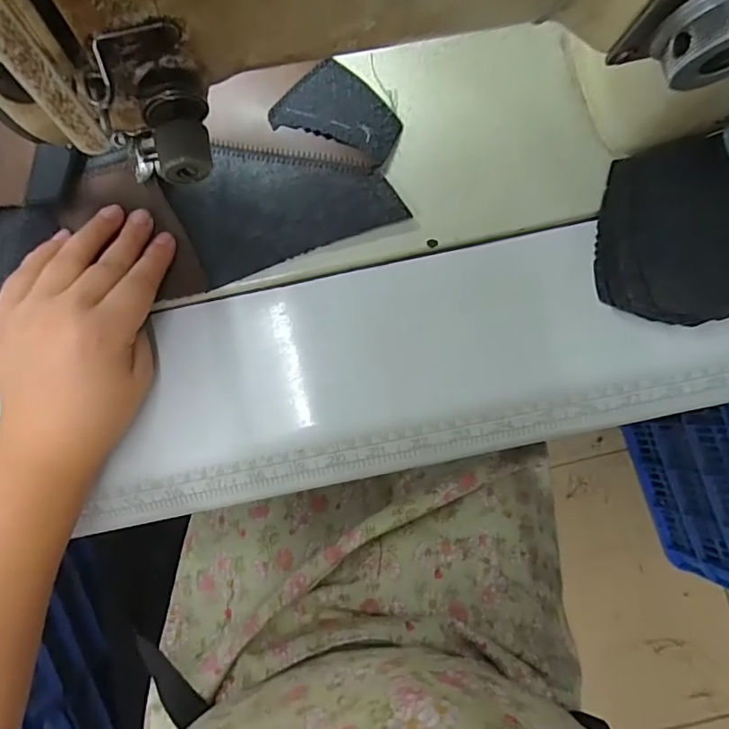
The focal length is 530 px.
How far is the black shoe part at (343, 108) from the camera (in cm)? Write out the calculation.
Endpoints: (278, 100), (396, 146)
Real span: about 7.6 cm
Apparent span = sqrt((396 - 278)^2 + (146 - 100)^2) = 127 px
Distance = focal length * real span / apparent span = 530 * 7.6 / 127 = 31.7 cm
